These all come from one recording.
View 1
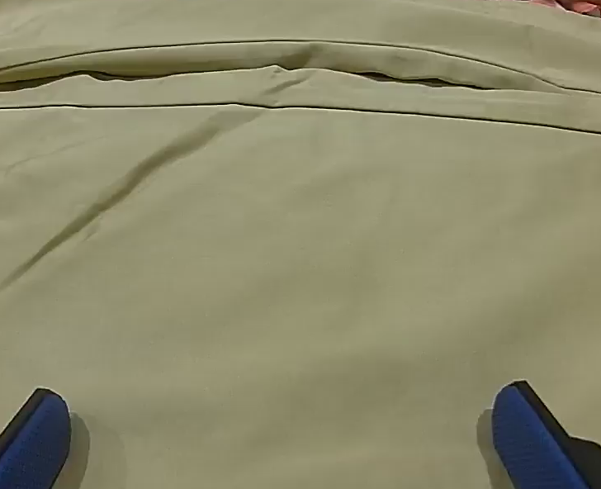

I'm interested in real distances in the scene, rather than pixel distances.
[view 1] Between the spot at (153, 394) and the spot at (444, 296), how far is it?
0.087m
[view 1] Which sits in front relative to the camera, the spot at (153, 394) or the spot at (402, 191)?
The spot at (153, 394)
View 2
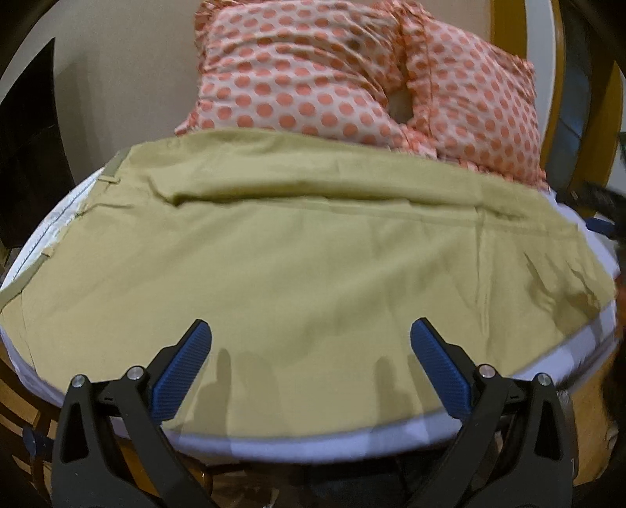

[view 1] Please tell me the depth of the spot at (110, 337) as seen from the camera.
0.135m
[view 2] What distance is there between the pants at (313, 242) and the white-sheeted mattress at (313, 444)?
0.150m
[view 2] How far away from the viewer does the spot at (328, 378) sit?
0.116m
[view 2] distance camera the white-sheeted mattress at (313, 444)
0.088m
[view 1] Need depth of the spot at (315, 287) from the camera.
0.149m
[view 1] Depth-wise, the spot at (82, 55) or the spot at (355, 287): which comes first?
The spot at (355, 287)
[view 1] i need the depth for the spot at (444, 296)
0.146m
